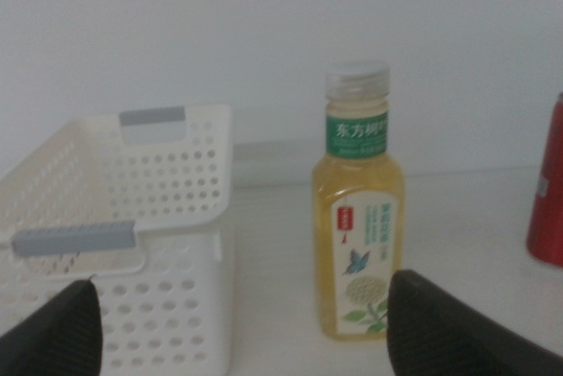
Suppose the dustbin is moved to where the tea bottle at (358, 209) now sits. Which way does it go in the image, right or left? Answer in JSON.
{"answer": "right"}

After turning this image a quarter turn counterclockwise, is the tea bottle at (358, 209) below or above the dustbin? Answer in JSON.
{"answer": "above"}

